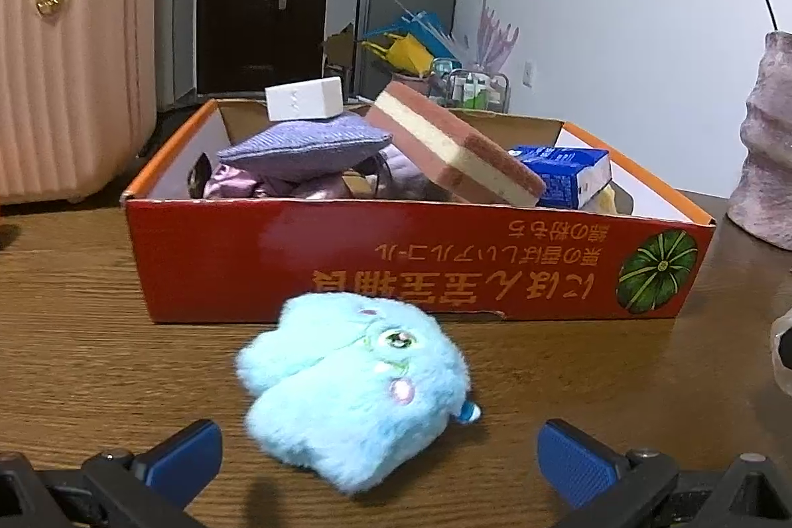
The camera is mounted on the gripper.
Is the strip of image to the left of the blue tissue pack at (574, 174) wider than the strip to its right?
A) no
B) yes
B
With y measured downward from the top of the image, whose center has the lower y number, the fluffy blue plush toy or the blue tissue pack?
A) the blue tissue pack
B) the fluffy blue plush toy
A
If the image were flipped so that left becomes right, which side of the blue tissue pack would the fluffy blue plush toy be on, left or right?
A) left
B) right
B
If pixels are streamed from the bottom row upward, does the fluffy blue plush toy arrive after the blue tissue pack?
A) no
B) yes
A
